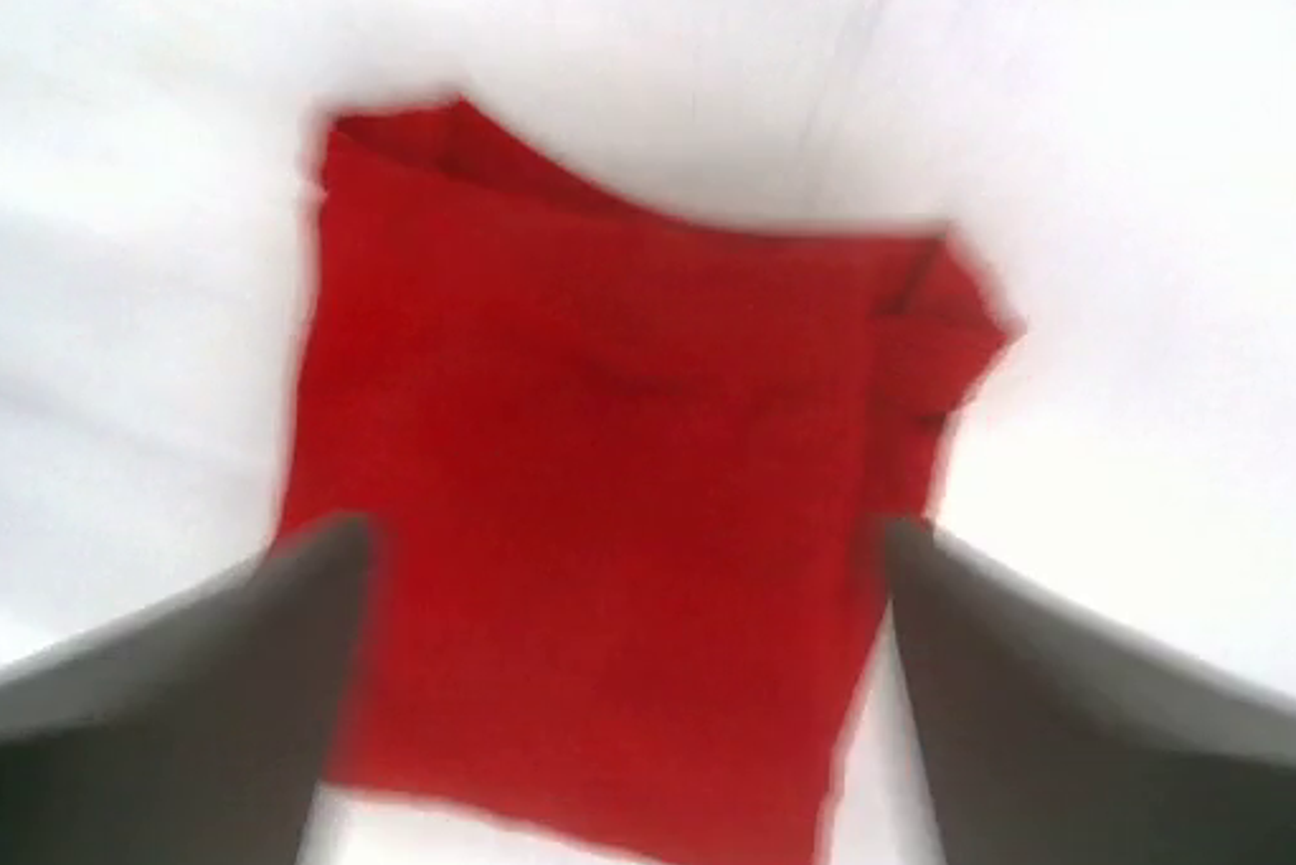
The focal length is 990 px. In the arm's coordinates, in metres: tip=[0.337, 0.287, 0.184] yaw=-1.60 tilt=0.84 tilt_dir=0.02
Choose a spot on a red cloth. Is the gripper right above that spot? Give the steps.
Red cloth: at (625, 427)
Going straight down, the gripper lands at: (648, 468)
Error right in the picture: about -0.007 m
Error up in the picture: about 0.013 m
Picture right, in the arm's axes = (cos(yaw), sin(yaw)) = (cos(-1.60), sin(-1.60)) = (-0.029, -1.000)
Picture up, in the arm's axes = (-sin(yaw), cos(yaw)) = (1.000, -0.029)
Move = error right * picture right + error up * picture up = -0.007 * (-0.029, -1.000) + 0.013 * (1.000, -0.029) = (0.013, 0.007) m
Target = tip + move = (0.337, 0.287) + (0.013, 0.007) = (0.350, 0.294) m
Distance to move = sqrt(0.013^2 + 0.007^2) = 0.015 m
Lined up (within 0.02 m)? 0.015 < 0.02, so yes
